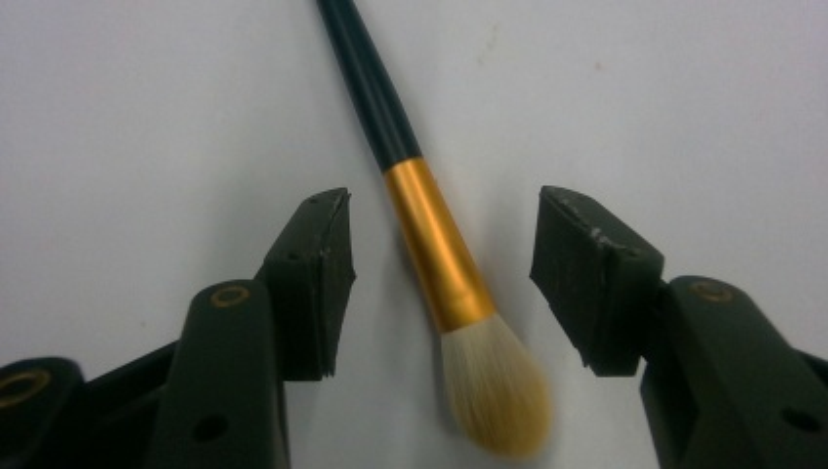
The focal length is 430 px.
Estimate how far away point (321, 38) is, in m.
0.13
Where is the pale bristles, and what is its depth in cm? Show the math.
Position in the image: (495, 397)
Opposite edges: (449, 410), (542, 373)
Apparent size = √((542 - 449)² + (410 - 373)²) = 100 px
Physical size ≈ 2.5 cm
Depth = focal length · physical size / apparent size = 430 · 2.5 / 100 = 10.8 cm
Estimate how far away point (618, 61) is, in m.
0.13
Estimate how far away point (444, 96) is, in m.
0.13
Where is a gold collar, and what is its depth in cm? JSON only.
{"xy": [436, 243], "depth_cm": 11.1}
